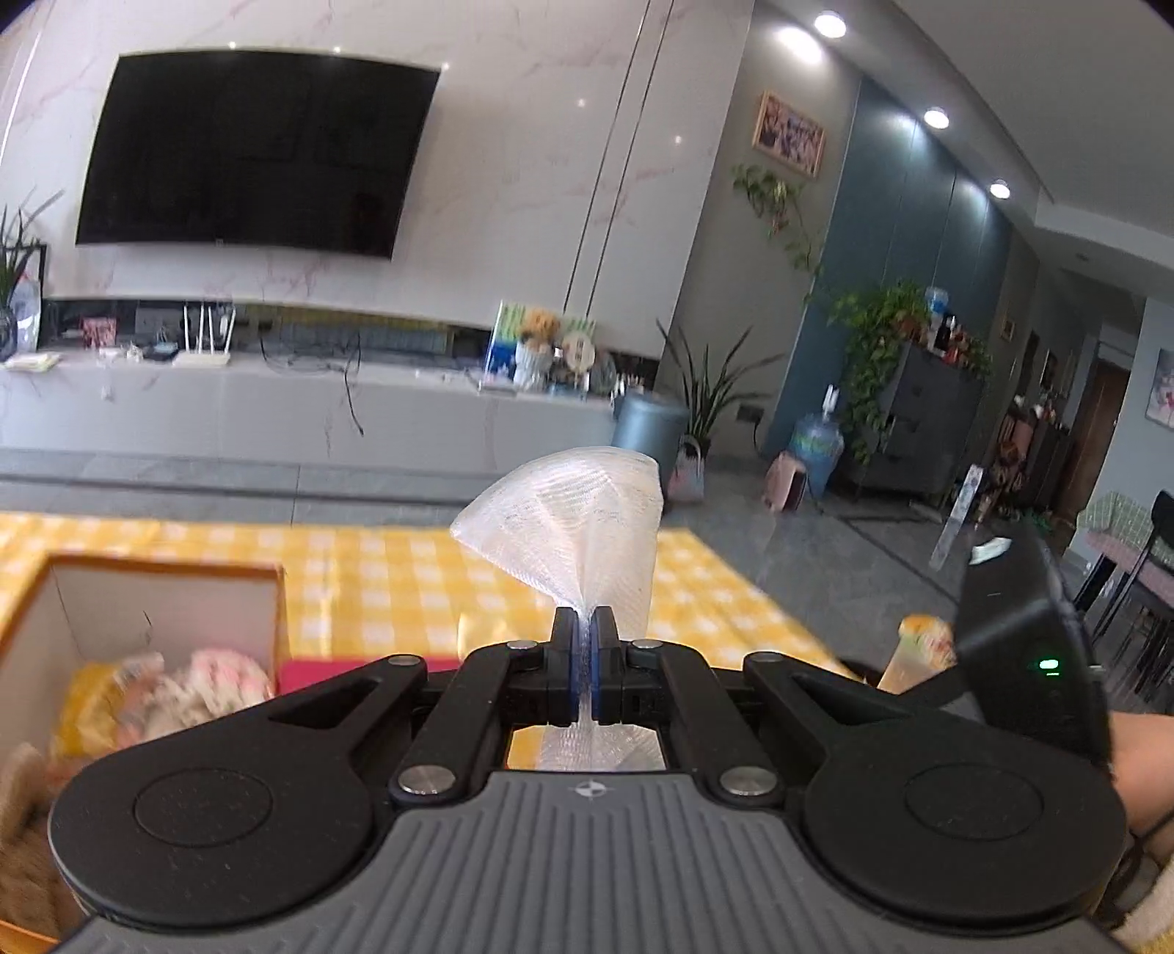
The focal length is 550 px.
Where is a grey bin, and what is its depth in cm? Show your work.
Position in the image: (649, 433)
Opposite edges: (614, 433), (678, 450)
Size in the image = √((678 - 614)² + (450 - 433)²) = 66 px
Actual size ≈ 22.1 cm
Depth = focal length × actual size / size in the image = 550 × 22.1 / 66 = 184.2 cm
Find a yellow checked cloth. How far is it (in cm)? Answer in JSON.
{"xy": [382, 580], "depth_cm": 52.1}
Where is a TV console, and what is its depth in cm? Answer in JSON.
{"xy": [294, 409], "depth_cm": 143.4}
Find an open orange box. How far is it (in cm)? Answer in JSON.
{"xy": [168, 588], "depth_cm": 29.6}
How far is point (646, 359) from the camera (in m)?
2.124
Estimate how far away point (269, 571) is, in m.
0.325
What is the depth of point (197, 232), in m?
1.186
